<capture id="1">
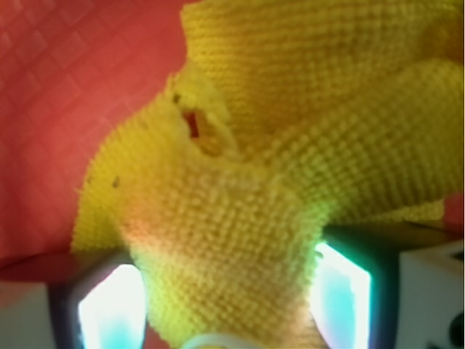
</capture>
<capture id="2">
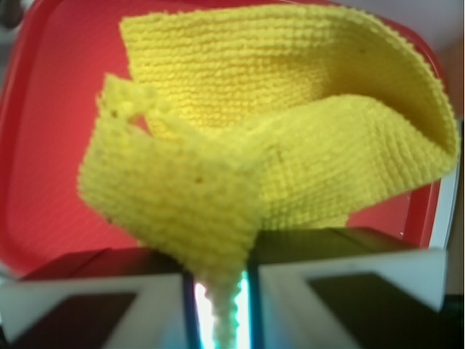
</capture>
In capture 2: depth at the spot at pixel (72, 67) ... 9.0 inches
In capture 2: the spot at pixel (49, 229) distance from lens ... 8.8 inches
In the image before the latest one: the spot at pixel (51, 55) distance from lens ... 2.7 inches
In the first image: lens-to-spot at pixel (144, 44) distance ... 2.8 inches
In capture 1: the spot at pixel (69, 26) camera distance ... 2.6 inches
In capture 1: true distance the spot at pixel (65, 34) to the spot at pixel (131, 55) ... 0.8 inches
